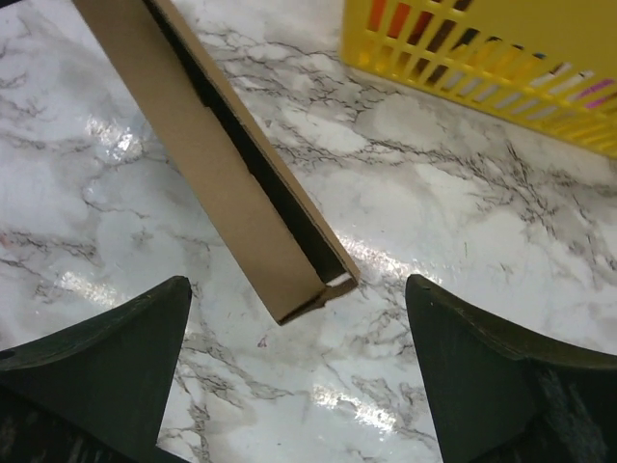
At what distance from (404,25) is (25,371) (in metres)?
0.260

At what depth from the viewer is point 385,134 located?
0.330 meters

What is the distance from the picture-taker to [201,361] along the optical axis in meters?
0.304

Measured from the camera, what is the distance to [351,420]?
1.023 ft

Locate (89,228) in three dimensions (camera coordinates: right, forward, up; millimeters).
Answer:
(-179, 303, 4)

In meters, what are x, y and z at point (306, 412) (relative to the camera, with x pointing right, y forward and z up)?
(-0.004, 0.309, -0.147)

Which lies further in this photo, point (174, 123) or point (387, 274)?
point (387, 274)

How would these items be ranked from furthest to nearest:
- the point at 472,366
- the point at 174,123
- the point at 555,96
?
the point at 555,96, the point at 174,123, the point at 472,366

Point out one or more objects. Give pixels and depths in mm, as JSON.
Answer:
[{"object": "paper box", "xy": [207, 164], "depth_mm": 184}]

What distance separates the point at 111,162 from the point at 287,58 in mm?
172

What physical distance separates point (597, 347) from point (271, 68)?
1.247 feet

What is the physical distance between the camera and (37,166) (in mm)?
303

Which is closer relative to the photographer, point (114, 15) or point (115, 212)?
point (114, 15)

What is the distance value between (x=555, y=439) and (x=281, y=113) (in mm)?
302

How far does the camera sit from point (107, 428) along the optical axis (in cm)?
8.8

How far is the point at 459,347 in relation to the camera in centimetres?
9.4

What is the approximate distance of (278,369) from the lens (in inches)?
12.17

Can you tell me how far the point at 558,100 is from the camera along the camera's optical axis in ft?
0.887
